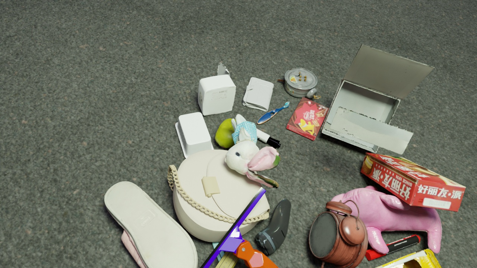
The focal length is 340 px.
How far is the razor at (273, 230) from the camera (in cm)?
79.0
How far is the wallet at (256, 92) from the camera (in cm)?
105.5
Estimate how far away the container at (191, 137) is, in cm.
92.0
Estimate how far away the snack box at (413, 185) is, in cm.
81.5
